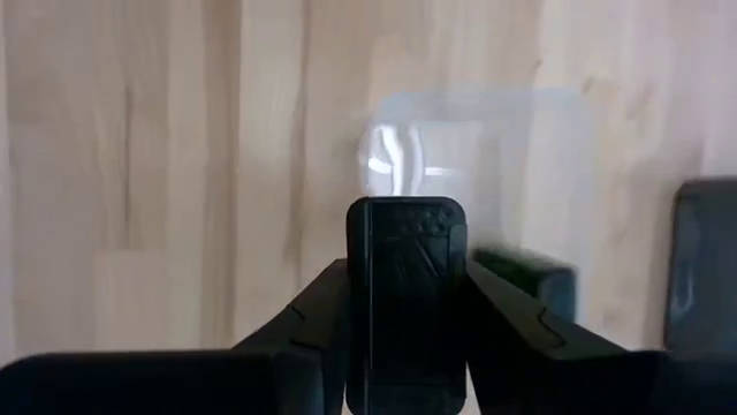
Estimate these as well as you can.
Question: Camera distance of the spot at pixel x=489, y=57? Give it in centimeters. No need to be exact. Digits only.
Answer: 30

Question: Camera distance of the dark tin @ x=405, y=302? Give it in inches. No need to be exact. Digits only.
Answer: 4

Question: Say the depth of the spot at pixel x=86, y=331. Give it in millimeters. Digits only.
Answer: 257

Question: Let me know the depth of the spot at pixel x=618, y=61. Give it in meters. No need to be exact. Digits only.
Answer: 0.33

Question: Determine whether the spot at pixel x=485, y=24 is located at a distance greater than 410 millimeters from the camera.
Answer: no

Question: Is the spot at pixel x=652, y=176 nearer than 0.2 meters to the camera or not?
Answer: no

